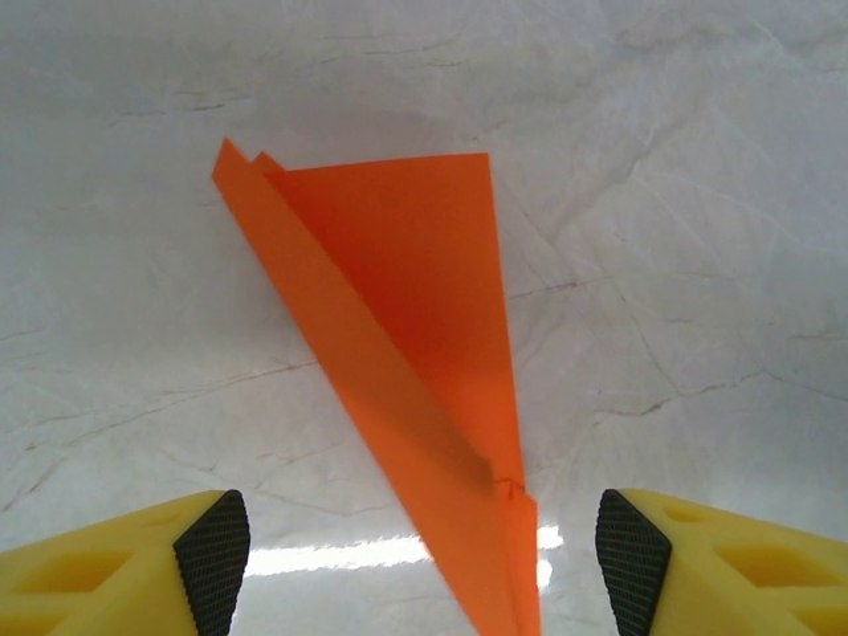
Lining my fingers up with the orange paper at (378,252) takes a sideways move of 0.012 m left.
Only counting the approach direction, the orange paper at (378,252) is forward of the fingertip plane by 0.087 m.
